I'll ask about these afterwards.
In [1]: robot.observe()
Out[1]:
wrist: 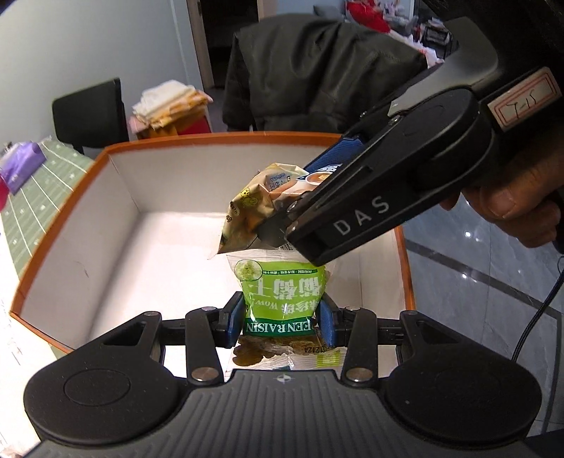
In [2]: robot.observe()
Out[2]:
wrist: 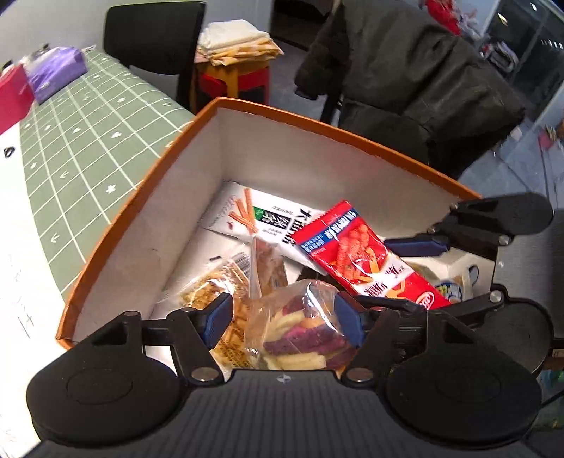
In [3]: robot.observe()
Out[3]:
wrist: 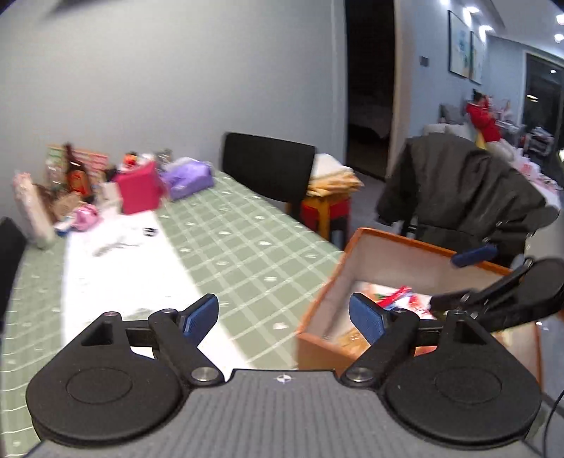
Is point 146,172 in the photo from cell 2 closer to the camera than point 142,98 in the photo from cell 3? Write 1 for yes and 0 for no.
1
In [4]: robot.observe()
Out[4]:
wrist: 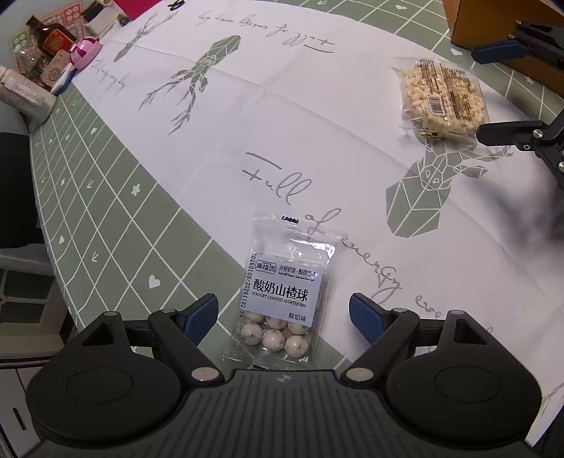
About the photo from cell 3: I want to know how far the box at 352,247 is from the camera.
14.1 inches
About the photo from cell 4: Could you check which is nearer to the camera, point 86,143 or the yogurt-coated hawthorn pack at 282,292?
The yogurt-coated hawthorn pack at 282,292
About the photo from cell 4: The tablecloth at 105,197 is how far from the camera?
10.6 inches
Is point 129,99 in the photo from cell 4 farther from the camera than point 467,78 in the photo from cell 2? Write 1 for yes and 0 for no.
0
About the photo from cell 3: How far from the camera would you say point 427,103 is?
80.6 inches
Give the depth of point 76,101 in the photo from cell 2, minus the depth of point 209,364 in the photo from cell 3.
11.4 inches
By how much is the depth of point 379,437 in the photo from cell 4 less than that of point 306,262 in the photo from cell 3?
18.3 inches
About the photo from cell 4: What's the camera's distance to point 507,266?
6.0 inches
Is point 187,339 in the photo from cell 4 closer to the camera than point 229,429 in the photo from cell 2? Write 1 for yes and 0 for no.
0
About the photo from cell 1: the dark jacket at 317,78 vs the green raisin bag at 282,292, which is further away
The dark jacket
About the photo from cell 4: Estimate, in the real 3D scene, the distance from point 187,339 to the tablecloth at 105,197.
11.1 inches
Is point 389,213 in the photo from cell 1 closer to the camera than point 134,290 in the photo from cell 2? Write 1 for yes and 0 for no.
1
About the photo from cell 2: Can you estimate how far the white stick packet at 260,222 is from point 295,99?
62.8 inches
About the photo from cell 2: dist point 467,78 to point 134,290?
25.2 inches
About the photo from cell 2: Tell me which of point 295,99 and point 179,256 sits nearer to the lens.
Point 179,256
